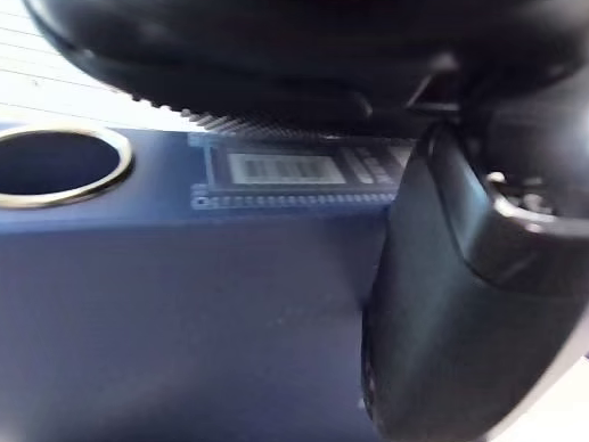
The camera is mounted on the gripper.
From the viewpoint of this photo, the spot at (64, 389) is 11.7 centimeters away.
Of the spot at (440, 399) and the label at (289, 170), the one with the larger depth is the label at (289, 170).
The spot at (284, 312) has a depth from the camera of 9.8 centimeters.
